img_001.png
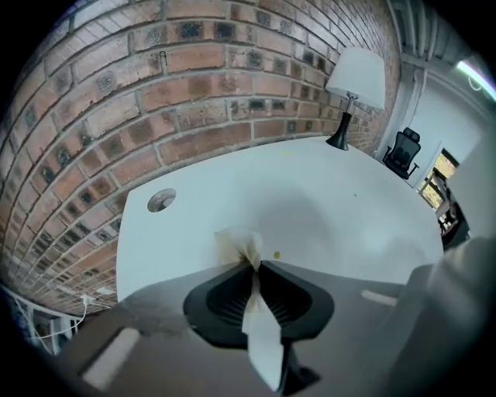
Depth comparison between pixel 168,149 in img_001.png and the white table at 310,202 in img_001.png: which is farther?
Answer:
pixel 168,149 in img_001.png
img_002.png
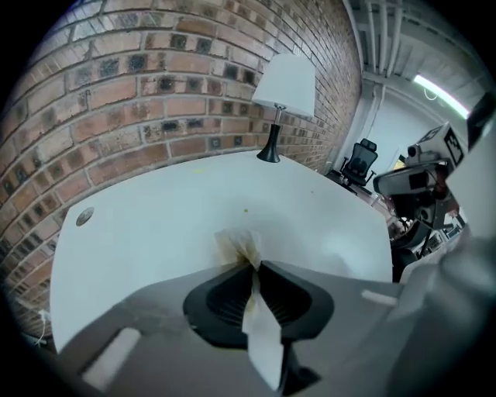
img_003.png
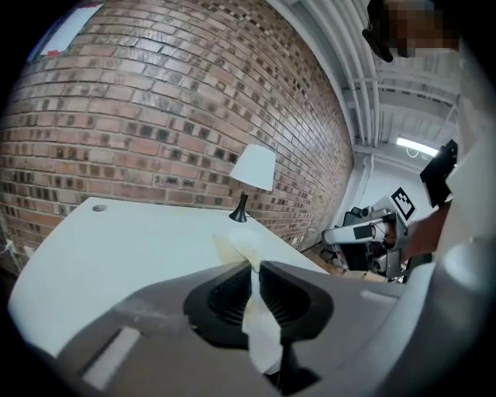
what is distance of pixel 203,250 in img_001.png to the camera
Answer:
0.127 metres
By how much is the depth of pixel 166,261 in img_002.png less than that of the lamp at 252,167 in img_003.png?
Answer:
0.350 metres
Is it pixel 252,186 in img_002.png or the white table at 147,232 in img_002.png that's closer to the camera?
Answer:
the white table at 147,232 in img_002.png
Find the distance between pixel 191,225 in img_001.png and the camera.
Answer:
0.149 metres
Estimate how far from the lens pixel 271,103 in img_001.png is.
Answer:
0.260 metres
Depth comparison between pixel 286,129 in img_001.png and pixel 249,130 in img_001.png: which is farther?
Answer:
pixel 286,129 in img_001.png
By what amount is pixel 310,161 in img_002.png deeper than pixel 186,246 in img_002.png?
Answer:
1.000 metres
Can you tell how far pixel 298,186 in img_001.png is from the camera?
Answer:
0.203 metres
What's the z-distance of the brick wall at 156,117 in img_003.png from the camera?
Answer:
0.316 metres
